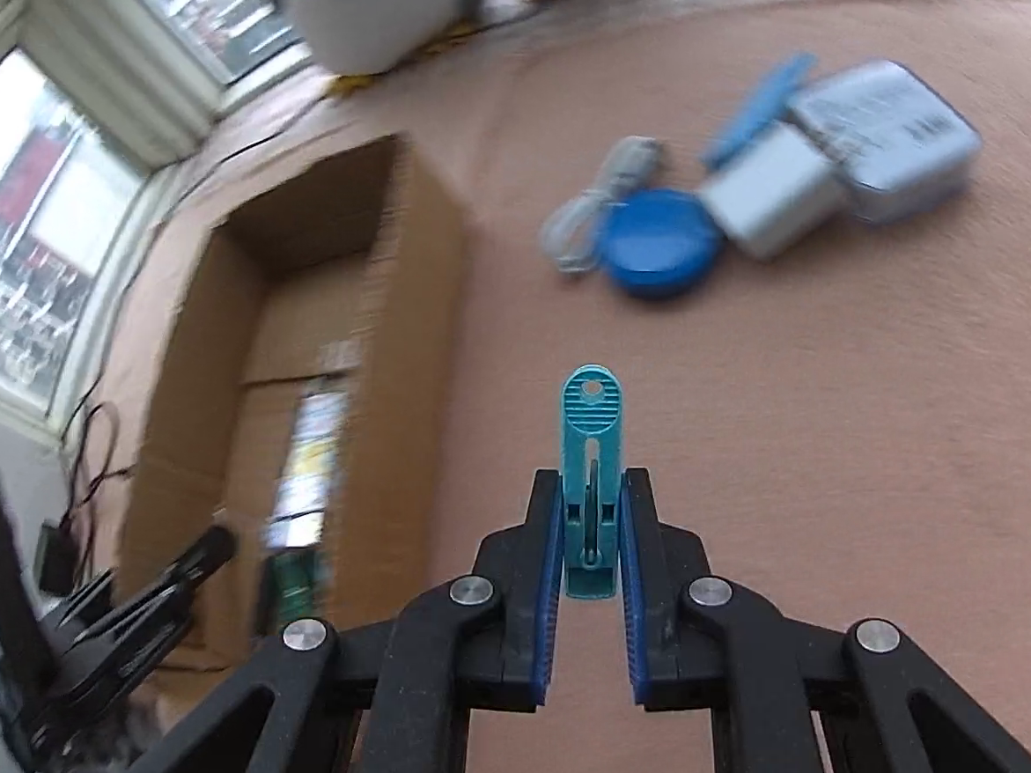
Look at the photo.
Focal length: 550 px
Viewed in portrait after an anticlockwise quarter-turn, does the cardboard box at column 340, row 268 lie toward the bottom or top? -> Bottom
Would the test x > width / 2 evaluate to true for the cardboard box at column 340, row 268? -> No
